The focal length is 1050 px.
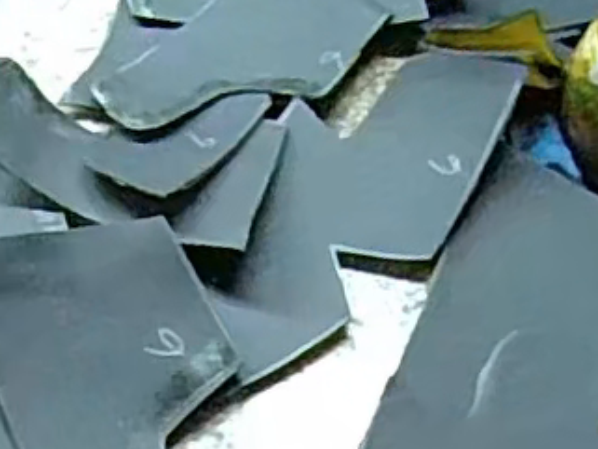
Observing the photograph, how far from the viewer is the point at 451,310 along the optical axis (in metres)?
0.384

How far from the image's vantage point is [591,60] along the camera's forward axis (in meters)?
0.426

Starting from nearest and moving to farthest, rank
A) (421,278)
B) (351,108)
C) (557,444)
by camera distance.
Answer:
(557,444) → (421,278) → (351,108)

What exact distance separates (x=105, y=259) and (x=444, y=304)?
0.405ft

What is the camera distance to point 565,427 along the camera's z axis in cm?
35.5

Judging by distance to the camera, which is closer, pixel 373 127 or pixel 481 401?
pixel 481 401

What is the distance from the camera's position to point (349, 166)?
1.371ft

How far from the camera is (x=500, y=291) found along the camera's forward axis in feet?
1.275

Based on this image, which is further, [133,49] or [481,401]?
[133,49]

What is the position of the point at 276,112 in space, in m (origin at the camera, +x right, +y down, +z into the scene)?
(-0.009, -0.046, 0.435)

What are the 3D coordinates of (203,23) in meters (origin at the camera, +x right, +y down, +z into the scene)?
(-0.043, -0.090, 0.474)

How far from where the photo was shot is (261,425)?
1.183 feet

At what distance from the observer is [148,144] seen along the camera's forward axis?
16.81 inches

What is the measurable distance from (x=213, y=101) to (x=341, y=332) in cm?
12.0

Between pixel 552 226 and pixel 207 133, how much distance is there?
140mm

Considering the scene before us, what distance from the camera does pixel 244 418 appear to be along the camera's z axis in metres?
0.362

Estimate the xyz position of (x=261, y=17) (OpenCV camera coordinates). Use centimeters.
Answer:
(-1.7, -9.3, 47.6)

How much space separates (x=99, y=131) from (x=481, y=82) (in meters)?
0.156

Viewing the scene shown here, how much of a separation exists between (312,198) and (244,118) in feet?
0.158

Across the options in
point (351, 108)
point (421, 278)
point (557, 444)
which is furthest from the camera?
point (351, 108)

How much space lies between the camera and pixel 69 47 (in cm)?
48.2

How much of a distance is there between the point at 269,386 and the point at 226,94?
0.135m

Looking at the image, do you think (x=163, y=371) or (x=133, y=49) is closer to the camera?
(x=163, y=371)
